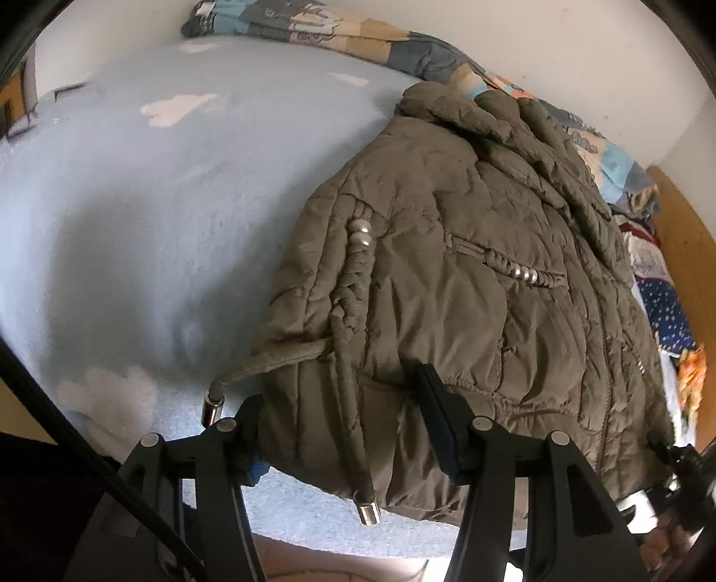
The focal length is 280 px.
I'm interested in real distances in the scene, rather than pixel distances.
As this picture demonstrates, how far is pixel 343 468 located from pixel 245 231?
0.134 meters

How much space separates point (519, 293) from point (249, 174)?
205 millimetres

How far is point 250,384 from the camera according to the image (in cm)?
11.7

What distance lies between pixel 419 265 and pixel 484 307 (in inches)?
1.74

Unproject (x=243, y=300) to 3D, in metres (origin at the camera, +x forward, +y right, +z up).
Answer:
(0.132, -0.057, 0.000)

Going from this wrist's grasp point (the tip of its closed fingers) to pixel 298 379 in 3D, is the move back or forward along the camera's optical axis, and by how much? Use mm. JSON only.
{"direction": "back", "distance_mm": 39}

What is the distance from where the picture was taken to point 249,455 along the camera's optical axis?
0.068 m

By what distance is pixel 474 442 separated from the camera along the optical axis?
2.65 inches

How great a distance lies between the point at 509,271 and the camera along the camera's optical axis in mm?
167

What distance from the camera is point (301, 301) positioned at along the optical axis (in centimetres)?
10.4

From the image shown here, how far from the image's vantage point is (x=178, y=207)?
0.144 meters

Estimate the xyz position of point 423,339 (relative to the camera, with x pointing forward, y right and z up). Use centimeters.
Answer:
(11.4, 2.9, -1.7)

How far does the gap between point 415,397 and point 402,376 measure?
0.034 ft

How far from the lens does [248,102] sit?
0.760 feet

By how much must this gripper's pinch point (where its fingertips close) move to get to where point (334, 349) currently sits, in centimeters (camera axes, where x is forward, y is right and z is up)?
(-3.1, -0.8, 1.7)

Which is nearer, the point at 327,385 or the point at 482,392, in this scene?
the point at 327,385

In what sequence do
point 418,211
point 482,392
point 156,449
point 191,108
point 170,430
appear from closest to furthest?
point 156,449
point 170,430
point 482,392
point 418,211
point 191,108

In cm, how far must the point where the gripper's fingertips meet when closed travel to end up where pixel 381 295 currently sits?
4.1

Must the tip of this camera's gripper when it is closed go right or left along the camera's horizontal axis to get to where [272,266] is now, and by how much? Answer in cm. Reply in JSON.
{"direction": "left", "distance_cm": 4.5}

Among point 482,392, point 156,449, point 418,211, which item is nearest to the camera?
point 156,449

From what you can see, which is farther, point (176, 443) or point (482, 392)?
point (482, 392)

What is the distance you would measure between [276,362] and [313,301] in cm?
2.8

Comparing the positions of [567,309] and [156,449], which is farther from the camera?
[567,309]

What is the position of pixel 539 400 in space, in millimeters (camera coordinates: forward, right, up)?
(131, 111, -61)

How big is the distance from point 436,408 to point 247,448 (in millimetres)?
61

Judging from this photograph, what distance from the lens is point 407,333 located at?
11.3 centimetres

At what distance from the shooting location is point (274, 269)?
14.4 cm
